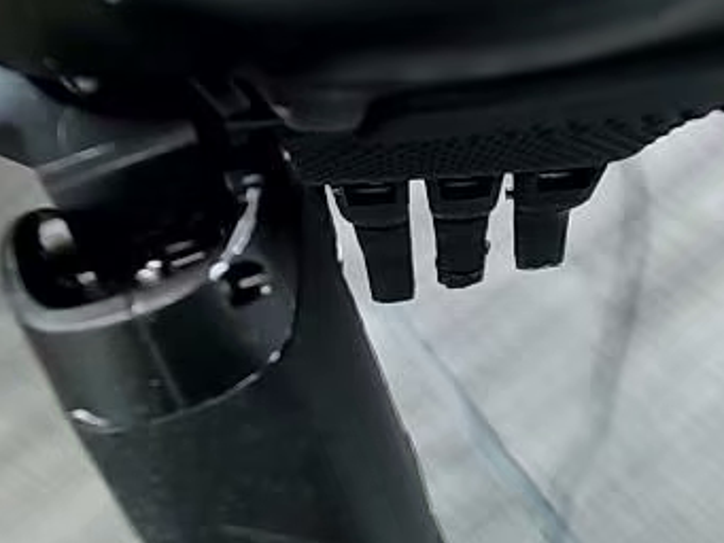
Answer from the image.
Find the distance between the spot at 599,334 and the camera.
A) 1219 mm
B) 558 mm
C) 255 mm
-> B
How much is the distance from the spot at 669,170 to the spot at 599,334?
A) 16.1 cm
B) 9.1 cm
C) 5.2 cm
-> A
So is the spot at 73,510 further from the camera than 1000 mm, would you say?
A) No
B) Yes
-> A
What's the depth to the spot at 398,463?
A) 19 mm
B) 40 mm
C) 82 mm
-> C
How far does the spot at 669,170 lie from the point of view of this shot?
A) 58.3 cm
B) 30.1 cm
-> A
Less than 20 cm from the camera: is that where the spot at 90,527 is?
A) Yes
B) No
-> B
